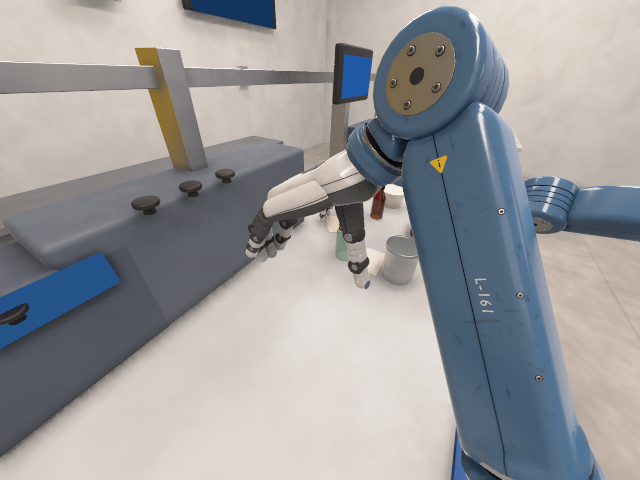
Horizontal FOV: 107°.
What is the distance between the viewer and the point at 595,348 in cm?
158.4

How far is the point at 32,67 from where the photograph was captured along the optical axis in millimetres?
367

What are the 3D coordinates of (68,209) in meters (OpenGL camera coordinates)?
(-0.463, 0.056, -0.440)

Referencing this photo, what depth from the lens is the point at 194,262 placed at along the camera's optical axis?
58.4cm

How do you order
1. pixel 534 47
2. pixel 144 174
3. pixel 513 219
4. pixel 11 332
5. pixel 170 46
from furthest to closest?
pixel 534 47
pixel 170 46
pixel 144 174
pixel 11 332
pixel 513 219

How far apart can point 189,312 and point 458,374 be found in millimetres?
629

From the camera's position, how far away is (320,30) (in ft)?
15.129

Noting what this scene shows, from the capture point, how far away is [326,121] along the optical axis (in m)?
5.663

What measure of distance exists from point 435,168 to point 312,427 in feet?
1.553

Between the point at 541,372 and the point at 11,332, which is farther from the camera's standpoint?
the point at 11,332

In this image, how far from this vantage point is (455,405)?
0.191m

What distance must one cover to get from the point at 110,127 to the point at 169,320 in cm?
281.4

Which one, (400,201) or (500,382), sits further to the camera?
(400,201)

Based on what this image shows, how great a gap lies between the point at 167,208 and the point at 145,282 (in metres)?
0.160

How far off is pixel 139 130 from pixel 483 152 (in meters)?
3.387

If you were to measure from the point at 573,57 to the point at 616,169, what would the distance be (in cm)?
182.1

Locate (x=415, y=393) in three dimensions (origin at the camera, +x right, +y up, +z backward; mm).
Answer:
(191, -306, -477)

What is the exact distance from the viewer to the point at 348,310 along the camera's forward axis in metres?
0.639

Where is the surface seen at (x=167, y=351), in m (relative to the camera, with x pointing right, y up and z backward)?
(-0.340, -0.249, -0.534)

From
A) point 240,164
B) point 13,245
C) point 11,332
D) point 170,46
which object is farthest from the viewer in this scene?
point 170,46

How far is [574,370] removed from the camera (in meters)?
1.460

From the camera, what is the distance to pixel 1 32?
66.90 inches

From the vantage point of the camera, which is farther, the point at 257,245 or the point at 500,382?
the point at 257,245
